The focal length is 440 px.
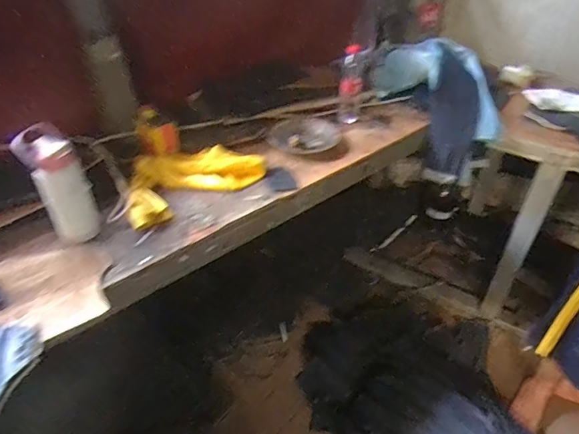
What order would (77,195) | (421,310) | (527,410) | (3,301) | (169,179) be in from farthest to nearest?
(421,310)
(527,410)
(169,179)
(77,195)
(3,301)

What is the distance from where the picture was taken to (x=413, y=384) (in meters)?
1.382

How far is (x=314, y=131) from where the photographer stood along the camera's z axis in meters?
1.253

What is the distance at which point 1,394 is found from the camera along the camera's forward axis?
0.658 meters

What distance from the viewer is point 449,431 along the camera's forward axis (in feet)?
4.038

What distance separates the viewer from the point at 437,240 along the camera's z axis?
1.922 metres

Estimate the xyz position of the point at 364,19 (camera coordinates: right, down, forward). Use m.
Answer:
(0.297, -0.775, 1.720)

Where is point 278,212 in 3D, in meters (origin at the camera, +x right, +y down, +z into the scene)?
(-0.026, -0.010, 1.075)

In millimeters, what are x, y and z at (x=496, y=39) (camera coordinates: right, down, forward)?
(802, -689, 1670)

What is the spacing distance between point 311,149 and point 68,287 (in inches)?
26.55

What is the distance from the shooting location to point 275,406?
1.459m

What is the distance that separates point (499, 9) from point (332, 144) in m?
0.966

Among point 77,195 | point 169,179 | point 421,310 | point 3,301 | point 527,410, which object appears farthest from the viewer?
point 421,310

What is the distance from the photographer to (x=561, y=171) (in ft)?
4.176

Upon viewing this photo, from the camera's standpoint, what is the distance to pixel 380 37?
159.6 cm

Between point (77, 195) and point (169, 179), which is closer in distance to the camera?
point (77, 195)

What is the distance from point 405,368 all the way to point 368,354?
12.7 centimetres

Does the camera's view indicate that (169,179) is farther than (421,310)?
No

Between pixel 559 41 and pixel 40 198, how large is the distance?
1732 mm

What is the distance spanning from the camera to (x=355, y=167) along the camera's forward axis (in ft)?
3.935

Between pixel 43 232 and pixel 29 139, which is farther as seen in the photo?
pixel 43 232

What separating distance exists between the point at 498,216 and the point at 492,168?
8.67 inches

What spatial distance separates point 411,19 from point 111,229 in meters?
1.452
